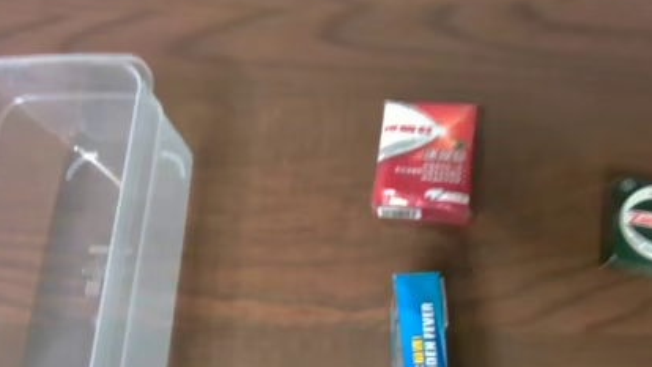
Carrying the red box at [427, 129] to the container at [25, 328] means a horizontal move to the left in the frame.
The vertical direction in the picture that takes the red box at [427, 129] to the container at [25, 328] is down.
